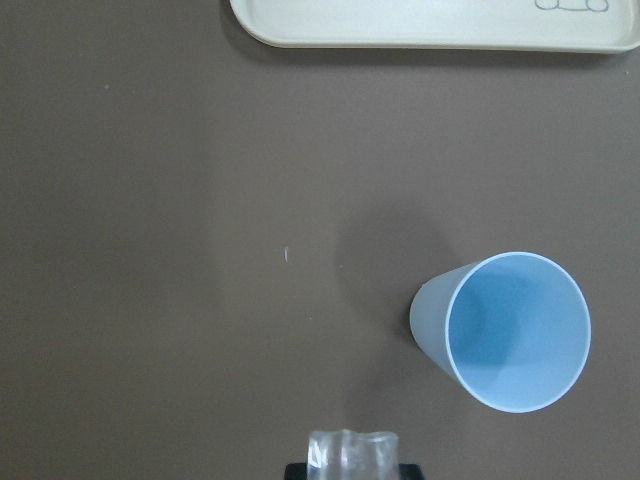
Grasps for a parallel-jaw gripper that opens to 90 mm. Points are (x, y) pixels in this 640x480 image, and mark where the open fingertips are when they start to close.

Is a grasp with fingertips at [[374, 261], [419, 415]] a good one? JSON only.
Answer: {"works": false, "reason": "slips"}

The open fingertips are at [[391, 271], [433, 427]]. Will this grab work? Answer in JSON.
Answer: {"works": false, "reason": "slips"}

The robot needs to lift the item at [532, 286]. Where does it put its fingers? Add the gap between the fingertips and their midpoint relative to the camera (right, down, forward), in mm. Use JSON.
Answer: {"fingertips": [[439, 387], [459, 249]], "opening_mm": 90, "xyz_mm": [84, 48, 302]}

